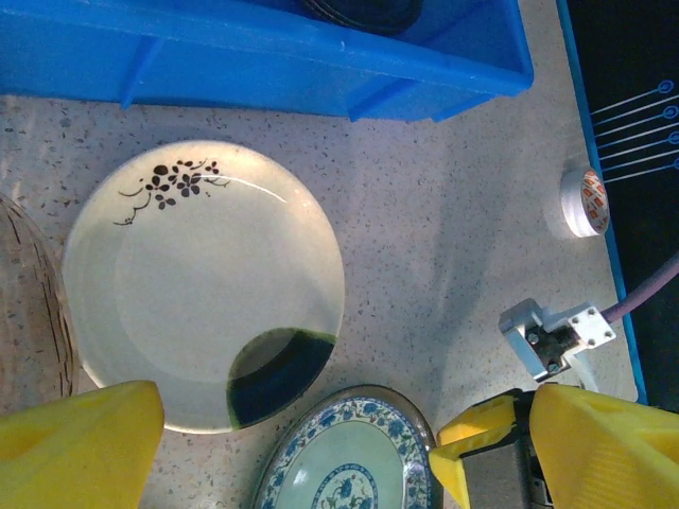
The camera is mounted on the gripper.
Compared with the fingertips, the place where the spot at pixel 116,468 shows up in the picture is lower.
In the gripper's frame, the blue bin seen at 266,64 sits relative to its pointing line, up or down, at 6.5 cm up.
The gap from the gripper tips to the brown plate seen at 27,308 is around 15.9 cm.
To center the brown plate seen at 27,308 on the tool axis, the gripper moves 13.7 cm to the left and 2.8 cm down.
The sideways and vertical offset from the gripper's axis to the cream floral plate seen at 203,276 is 7.8 cm to the left and 4.0 cm down.
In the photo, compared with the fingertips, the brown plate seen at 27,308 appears higher.
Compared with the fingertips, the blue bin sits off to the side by 3.8 cm to the left.
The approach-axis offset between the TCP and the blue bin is 14.2 cm.
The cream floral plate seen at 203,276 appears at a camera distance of 22.4 cm.
